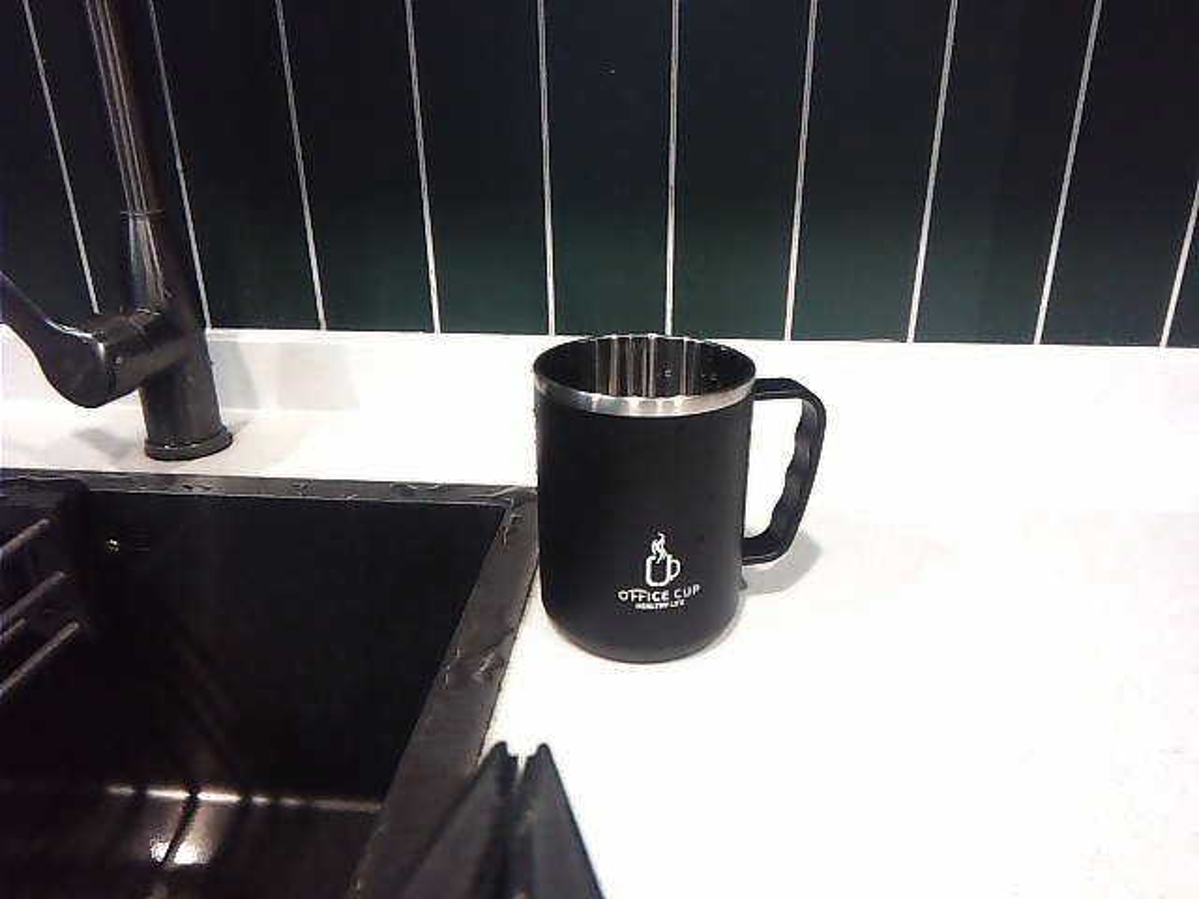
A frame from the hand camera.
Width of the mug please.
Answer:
114mm wide.
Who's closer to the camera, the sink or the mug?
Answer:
The mug is closer.
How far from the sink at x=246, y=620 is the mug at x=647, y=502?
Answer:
That's roughly 298mm.
